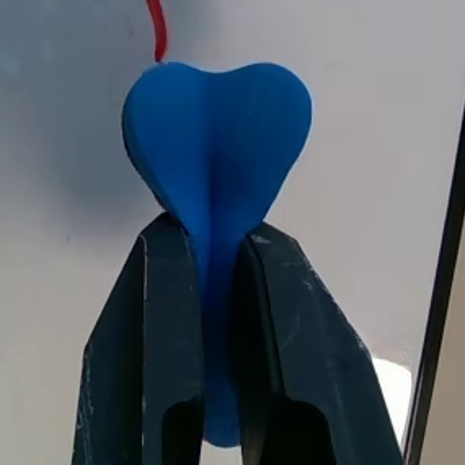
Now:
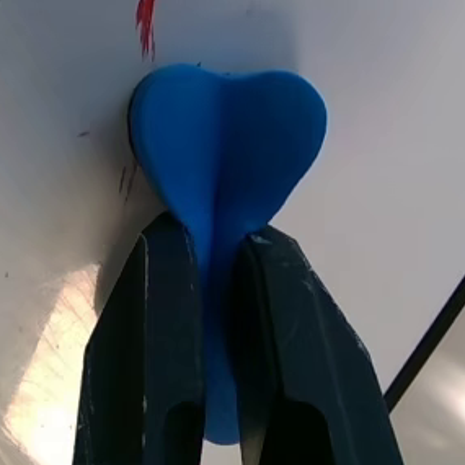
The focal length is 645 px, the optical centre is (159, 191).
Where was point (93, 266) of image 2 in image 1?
hidden
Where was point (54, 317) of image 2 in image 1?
hidden
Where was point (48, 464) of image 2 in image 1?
hidden
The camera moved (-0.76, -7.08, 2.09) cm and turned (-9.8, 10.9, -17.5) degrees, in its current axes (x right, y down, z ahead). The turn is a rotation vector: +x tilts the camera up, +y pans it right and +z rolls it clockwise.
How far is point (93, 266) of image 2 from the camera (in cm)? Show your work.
Match in image 1: hidden, so can't triangulate
Depth ~ 13.4 cm
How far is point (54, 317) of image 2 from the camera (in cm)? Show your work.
Match in image 1: hidden, so can't triangulate
Depth ~ 13.7 cm
